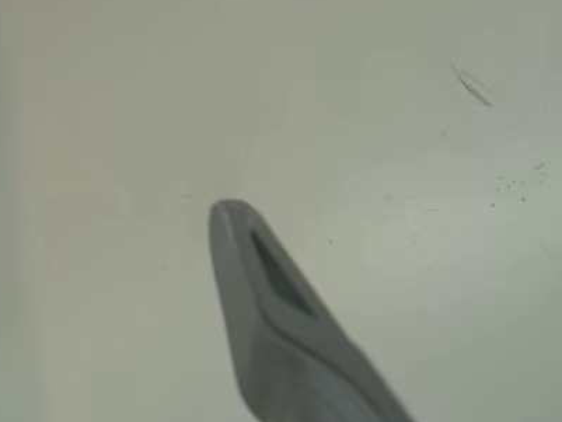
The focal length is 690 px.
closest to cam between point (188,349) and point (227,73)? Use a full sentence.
Of point (188,349) and point (227,73), the shallower in depth is point (188,349).

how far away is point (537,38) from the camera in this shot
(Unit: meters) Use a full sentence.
Point (537,38) appears at a camera distance of 0.59 m.

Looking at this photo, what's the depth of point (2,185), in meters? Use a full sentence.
From the lens, point (2,185) is about 0.47 m away.

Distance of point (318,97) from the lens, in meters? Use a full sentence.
Point (318,97) is at a depth of 0.54 m.

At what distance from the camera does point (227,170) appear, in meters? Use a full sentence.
Along the camera's viewing axis, point (227,170) is 0.50 m out.

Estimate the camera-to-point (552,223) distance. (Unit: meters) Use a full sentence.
The distance from the camera to point (552,223) is 0.50 m.

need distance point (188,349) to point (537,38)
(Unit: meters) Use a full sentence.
The straight-line distance between point (188,349) and point (537,38) is 0.36 m.

